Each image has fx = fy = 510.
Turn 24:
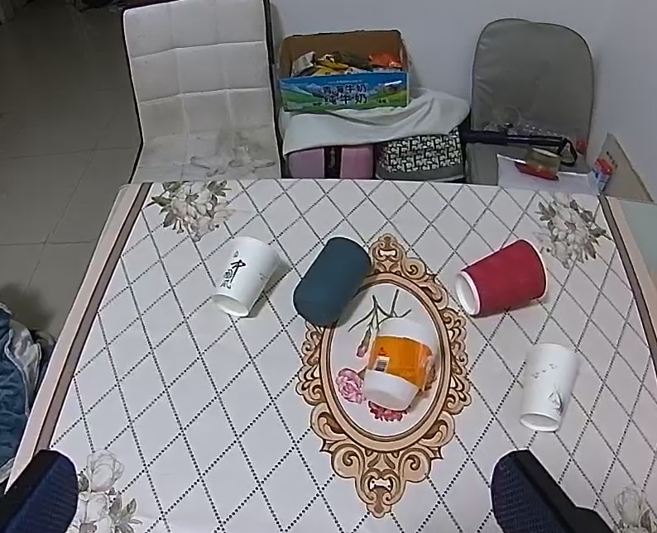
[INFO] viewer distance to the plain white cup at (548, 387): 53.3 cm
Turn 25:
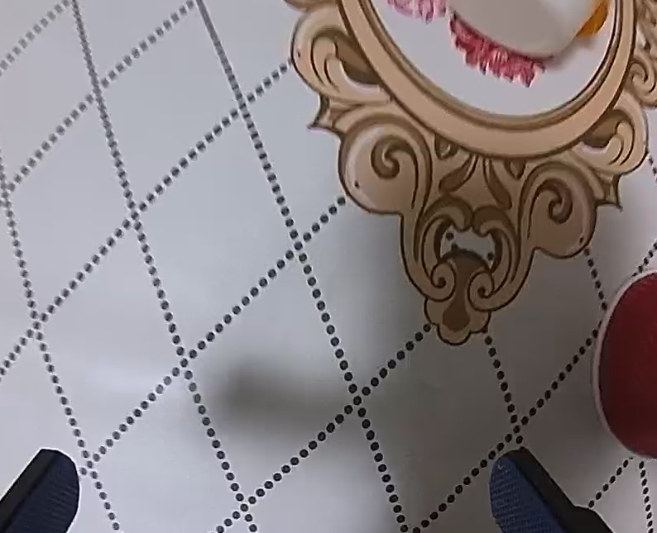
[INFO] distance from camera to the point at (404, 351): 18.9 cm
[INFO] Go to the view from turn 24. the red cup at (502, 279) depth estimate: 62.7 cm
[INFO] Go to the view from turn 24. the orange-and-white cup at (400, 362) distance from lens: 54.2 cm
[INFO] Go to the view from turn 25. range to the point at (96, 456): 18.1 cm
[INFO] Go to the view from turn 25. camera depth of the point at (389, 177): 19.6 cm
